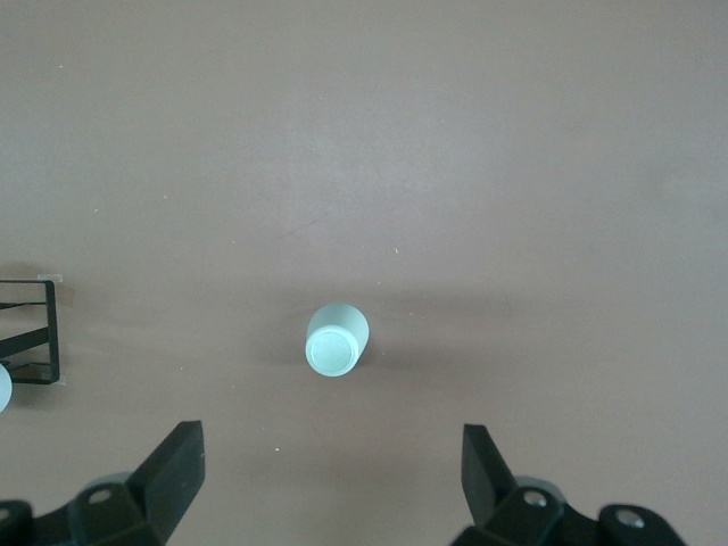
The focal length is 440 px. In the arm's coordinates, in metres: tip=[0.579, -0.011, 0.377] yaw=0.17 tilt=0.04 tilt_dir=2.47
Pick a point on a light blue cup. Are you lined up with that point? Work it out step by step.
Light blue cup: pixel (337, 336)
Going straight down, the gripper lands at: (363, 296)
Gap right in the picture ~ -0.025 m
Gap up in the picture ~ -0.028 m
Picture right, in the arm's axes = (cos(yaw), sin(yaw)) = (cos(0.17), sin(0.17)) = (0.986, 0.169)
Picture up, in the arm's axes = (-sin(yaw), cos(yaw)) = (-0.169, 0.986)
Move = gap right * picture right + gap up * picture up = -0.025 * (0.986, 0.169) + (-0.028) * (-0.169, 0.986) = (-0.020, -0.032) m
Goal = tip + move = (0.579, -0.011) + (-0.020, -0.032) = (0.559, -0.043) m
Distance to move = sqrt((-0.020)**2 + (-0.032)**2) = 0.038 m
Lined up (within 0.02 m)? 0.038 >= 0.02, so no
